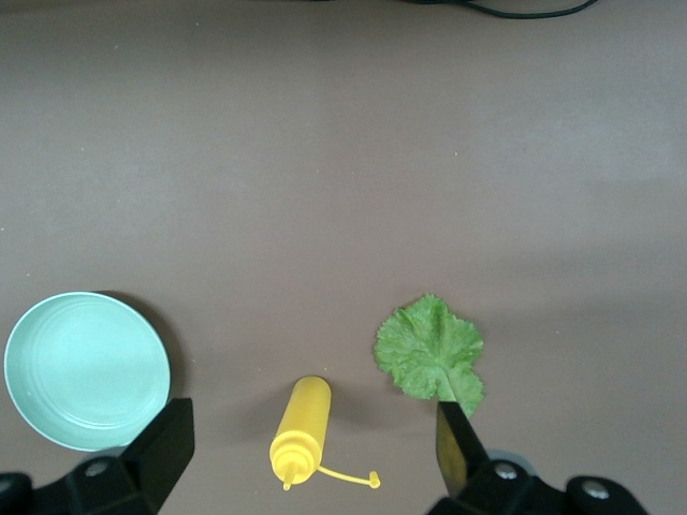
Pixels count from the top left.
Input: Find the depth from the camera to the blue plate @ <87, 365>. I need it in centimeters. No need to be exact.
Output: Approx. 51 centimeters.
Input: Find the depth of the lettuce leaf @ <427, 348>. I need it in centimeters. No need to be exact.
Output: Approx. 49 centimeters.
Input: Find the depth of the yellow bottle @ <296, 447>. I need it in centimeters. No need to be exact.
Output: Approx. 36 centimeters.
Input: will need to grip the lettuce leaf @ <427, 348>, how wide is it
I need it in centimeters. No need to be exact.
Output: Approx. 14 centimeters.
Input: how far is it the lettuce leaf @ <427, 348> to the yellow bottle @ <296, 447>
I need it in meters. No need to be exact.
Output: Approx. 0.20 meters.
